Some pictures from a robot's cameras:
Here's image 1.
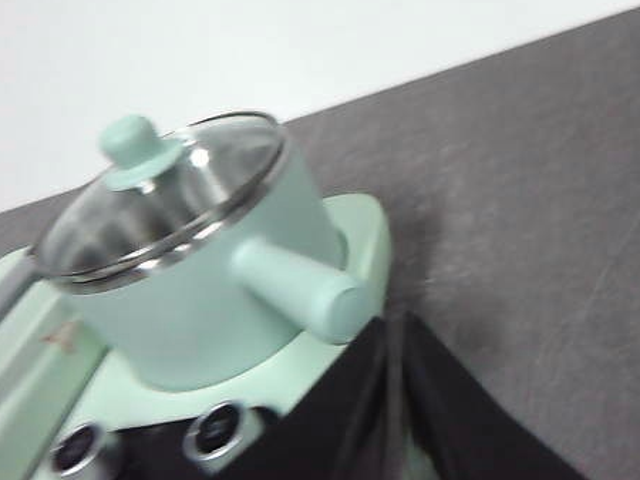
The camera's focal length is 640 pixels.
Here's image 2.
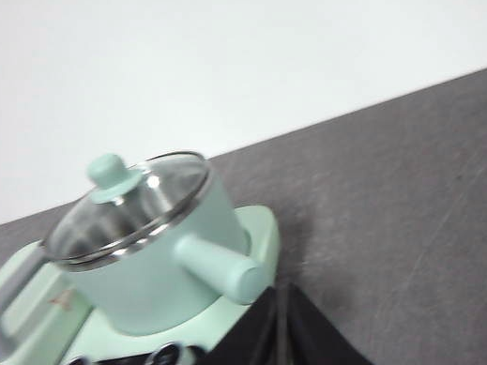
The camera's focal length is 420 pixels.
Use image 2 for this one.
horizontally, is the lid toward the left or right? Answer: left
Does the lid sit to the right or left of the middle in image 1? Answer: left
